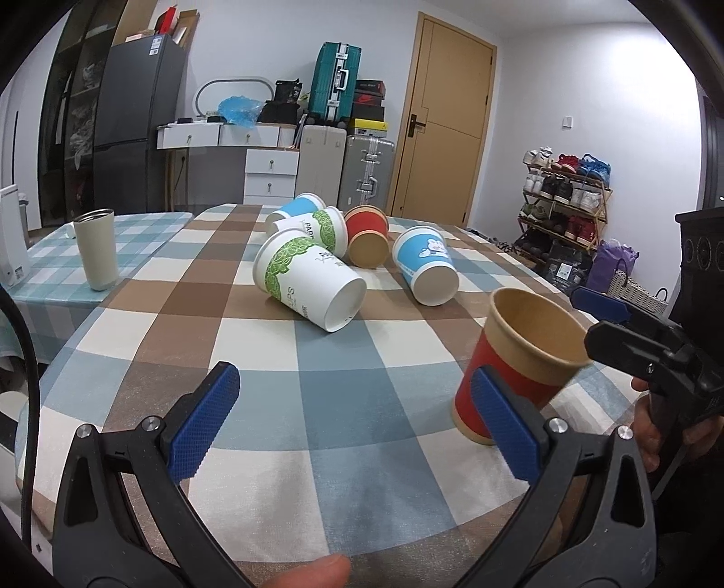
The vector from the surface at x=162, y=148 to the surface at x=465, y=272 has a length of 2.29 m.
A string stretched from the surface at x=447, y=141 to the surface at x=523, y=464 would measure 3.44 m.
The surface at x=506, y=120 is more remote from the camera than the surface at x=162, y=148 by 1.03 m.
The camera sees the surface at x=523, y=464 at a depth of 0.06 m.
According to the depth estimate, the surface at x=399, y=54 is 2.25 m from the camera.
